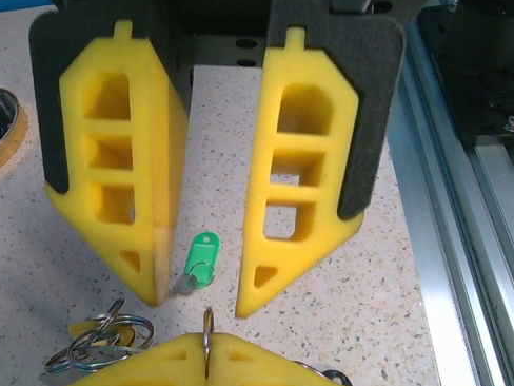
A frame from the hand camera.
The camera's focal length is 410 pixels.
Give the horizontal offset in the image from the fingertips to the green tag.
0.2 cm left.
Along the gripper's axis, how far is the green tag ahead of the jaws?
19.3 cm.
